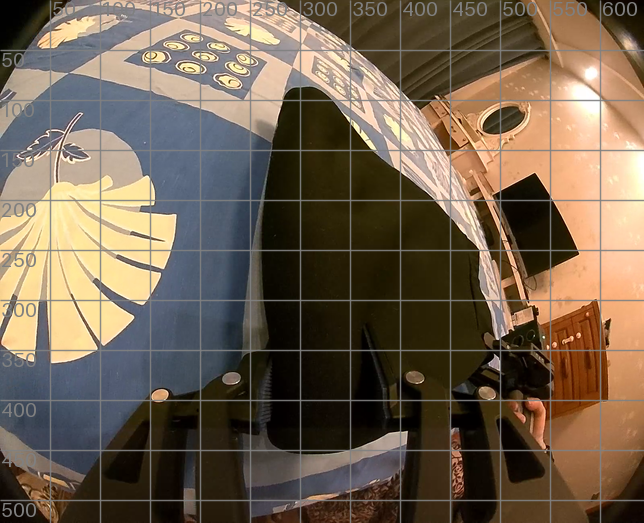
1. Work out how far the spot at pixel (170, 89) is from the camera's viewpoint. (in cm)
12.6
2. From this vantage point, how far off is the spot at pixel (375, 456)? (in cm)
13.3
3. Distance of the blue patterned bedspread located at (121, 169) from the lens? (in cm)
9.1
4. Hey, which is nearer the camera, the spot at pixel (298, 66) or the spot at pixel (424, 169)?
spot at pixel (298, 66)
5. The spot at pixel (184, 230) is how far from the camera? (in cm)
10.9
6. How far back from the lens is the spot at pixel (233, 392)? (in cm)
7.0
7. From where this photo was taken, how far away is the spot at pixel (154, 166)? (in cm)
10.6
